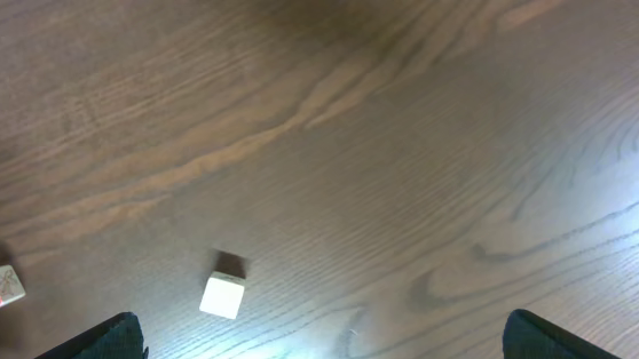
The breadth of the block at (222, 292) is about 31 millimetres.
The distance between the lens and the block at (222, 292) is 314 millimetres.
